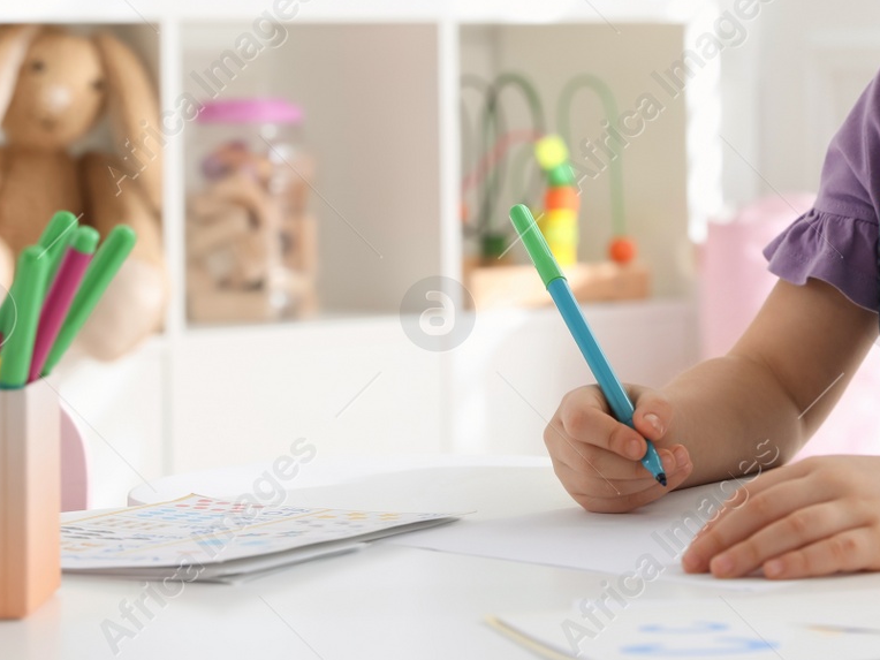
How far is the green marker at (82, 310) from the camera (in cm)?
66.3
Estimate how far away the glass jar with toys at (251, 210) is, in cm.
208.4
